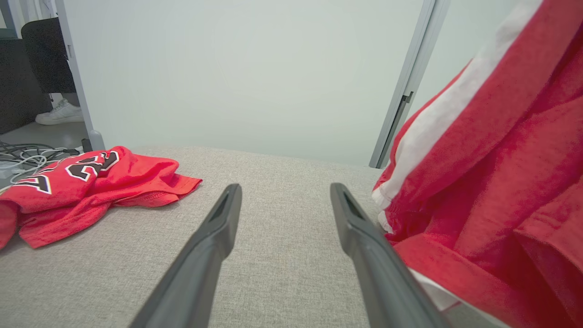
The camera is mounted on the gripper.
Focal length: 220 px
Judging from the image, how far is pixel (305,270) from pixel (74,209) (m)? about 0.251 m
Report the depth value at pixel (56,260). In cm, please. about 20.1 cm
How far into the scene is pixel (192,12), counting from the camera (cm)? about 58.3 cm
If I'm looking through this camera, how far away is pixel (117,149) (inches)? about 12.5 in
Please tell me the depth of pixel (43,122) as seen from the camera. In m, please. about 1.238 m
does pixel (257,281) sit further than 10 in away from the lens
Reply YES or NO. NO
